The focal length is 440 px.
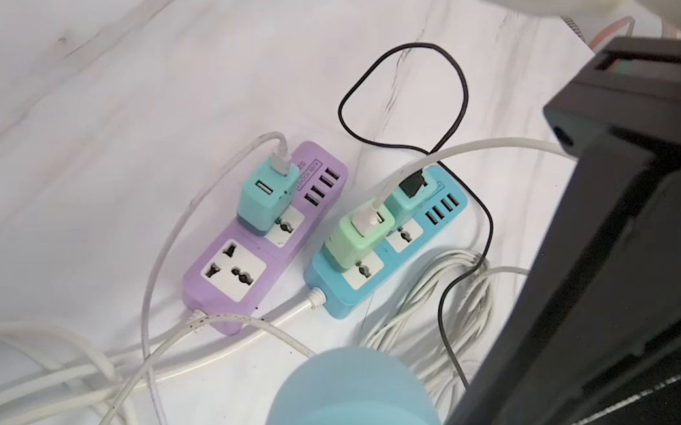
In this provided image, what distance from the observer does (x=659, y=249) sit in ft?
0.249

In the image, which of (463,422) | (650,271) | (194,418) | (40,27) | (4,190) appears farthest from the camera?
(40,27)

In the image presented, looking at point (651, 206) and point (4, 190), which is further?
point (4, 190)

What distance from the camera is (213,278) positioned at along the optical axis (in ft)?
1.005

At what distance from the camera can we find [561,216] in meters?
0.098

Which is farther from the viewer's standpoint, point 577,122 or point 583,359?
point 577,122

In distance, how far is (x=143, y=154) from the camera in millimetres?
368

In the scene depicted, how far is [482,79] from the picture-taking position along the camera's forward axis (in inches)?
20.66

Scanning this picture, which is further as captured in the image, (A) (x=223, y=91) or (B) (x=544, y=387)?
(A) (x=223, y=91)

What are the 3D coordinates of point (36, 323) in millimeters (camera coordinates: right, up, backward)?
(-195, -68, -289)

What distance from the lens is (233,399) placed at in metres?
0.299

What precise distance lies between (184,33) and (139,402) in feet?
1.041

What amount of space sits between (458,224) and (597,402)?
0.331 metres

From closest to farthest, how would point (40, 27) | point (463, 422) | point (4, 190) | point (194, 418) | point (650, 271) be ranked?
point (650, 271) → point (463, 422) → point (194, 418) → point (4, 190) → point (40, 27)

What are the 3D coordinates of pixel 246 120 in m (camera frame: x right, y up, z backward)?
(-0.085, 0.078, -0.409)

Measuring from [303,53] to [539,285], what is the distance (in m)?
0.417

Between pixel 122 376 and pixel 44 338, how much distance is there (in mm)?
54

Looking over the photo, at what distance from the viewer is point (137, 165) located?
36.2cm

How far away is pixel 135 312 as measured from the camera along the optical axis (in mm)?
310

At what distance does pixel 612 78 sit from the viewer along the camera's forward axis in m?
0.108

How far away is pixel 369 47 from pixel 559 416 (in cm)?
46.3

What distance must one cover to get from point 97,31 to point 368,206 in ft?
1.017

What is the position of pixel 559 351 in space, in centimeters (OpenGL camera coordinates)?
(4.4, -2.6, -8.6)
